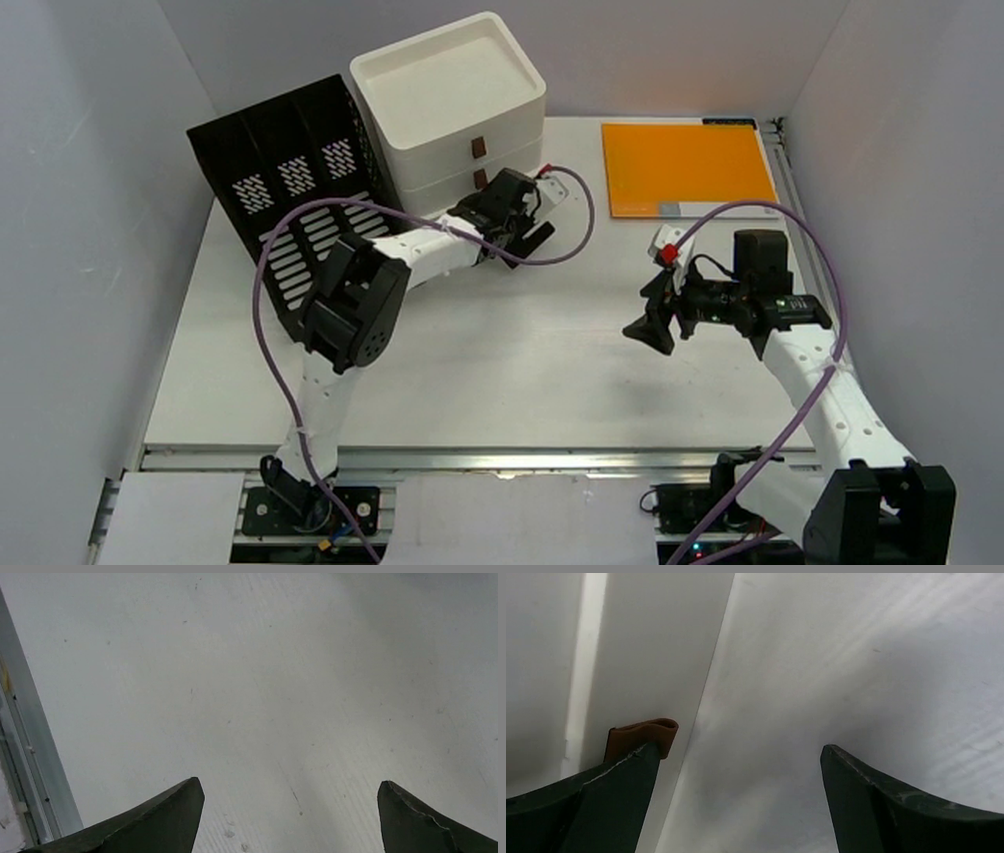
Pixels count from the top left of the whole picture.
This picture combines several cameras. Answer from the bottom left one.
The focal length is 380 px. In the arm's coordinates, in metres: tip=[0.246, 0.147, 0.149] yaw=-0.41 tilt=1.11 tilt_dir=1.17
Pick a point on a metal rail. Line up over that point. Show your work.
Metal rail: at (26, 752)
Going straight down, the gripper lands at: (299, 810)
Error right in the image: about -0.222 m
Error up in the image: about 0.047 m
Image right, in the arm's axes = (cos(yaw), sin(yaw)) = (cos(-0.41), sin(-0.41)) = (0.917, -0.399)
Image up, in the arm's axes = (-sin(yaw), cos(yaw)) = (0.399, 0.917)
Move = error right * image right + error up * image up = -0.222 * (0.917, -0.399) + 0.047 * (0.399, 0.917) = (-0.185, 0.132) m
Goal = tip + move = (0.246, 0.147) + (-0.185, 0.132) = (0.061, 0.279) m
Length of the move = sqrt((-0.185)^2 + 0.132^2) = 0.227 m
Lined up already (within 0.02 m)? 0.227 >= 0.02, so no
